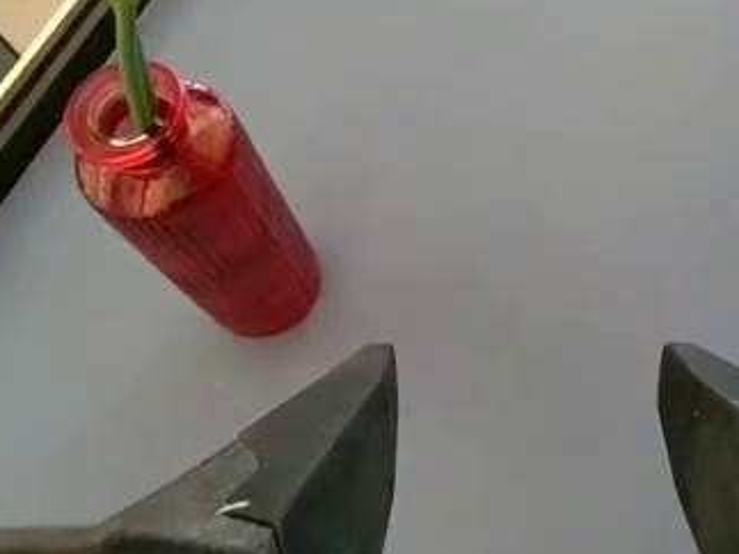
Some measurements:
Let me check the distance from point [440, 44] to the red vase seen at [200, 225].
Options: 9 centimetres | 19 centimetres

19 centimetres

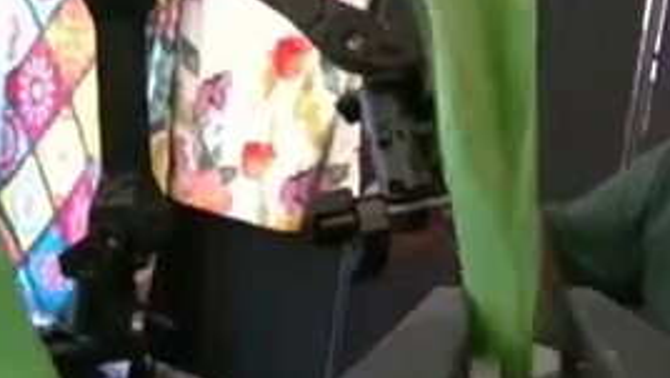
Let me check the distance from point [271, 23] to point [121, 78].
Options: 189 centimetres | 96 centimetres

189 centimetres

